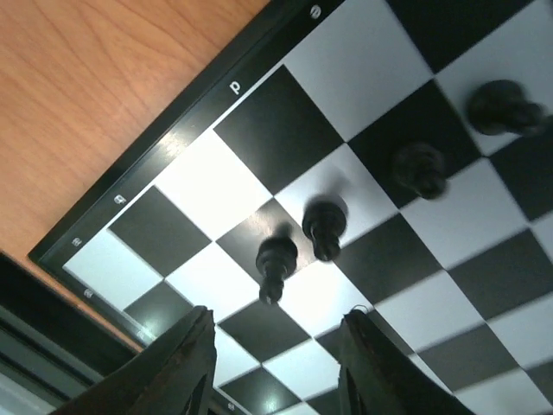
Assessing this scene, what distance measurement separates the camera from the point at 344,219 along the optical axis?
11.8 cm

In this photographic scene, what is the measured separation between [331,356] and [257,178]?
9.1 centimetres

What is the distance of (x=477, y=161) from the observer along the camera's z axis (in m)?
0.108

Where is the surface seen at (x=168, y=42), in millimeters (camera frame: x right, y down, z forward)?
(-38, -58, 118)

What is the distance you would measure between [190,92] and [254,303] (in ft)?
0.289

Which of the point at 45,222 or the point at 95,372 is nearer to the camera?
the point at 45,222

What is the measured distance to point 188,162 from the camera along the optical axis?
0.392ft

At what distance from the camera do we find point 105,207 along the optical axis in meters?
0.132

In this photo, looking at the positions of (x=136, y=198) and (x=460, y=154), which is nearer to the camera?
(x=460, y=154)

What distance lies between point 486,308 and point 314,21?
0.123 m

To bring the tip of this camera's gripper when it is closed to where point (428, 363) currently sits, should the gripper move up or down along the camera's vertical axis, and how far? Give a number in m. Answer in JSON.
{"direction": "down", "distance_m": 0.036}

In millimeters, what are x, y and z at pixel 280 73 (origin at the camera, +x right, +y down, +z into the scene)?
(1, -41, 103)

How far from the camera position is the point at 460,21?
92 mm

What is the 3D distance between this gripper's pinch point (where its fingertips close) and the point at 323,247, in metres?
0.026

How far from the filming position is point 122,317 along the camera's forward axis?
158mm

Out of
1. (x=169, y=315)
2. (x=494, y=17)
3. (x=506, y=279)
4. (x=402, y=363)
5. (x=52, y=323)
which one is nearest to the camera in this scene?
(x=402, y=363)

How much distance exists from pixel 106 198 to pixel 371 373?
11.1 centimetres

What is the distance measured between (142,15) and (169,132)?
42 millimetres

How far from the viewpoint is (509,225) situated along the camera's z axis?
116 mm

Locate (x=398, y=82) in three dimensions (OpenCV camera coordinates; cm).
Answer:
(3.6, -3.7, 10.0)

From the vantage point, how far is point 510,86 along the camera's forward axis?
0.094 m

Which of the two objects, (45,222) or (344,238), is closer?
(344,238)

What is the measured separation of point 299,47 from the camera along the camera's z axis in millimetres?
100

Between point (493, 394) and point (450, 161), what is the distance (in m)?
0.117

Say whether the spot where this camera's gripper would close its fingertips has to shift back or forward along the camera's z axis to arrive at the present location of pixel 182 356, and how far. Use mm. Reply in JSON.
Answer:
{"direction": "back", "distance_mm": 25}

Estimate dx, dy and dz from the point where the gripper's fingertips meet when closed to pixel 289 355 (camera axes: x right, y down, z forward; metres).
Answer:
(0.005, 0.035, 0.061)

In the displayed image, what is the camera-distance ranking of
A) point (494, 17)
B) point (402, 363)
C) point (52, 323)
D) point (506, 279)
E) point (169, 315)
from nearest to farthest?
point (402, 363)
point (494, 17)
point (506, 279)
point (169, 315)
point (52, 323)
